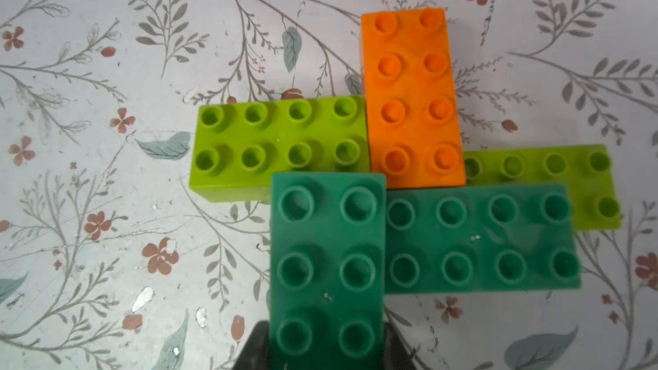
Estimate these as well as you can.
Input: Which of the lime green brick near (x=255, y=140) or the orange brick near (x=409, y=89) does not have the other one to its left, from the camera's view?
Output: the lime green brick
Input: Suppose the lime green brick near (x=255, y=140) is pushed on its right side, camera view. Does it slide toward the orange brick near (x=409, y=89)?
Output: no
